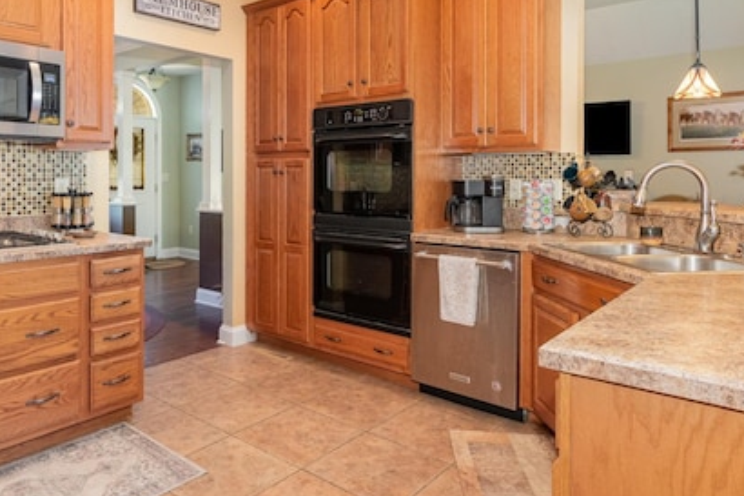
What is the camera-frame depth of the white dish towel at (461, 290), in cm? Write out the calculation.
Opposite edges: (457, 255), (457, 324)
True span parallel to the image plane ≈ 36.3 cm
Span in the image = 324 − 255 = 69 px
Focal length ≈ 540 px
Depth = focal length × true span / span in the image = 540 × 36.3 / 69 = 284.1 cm
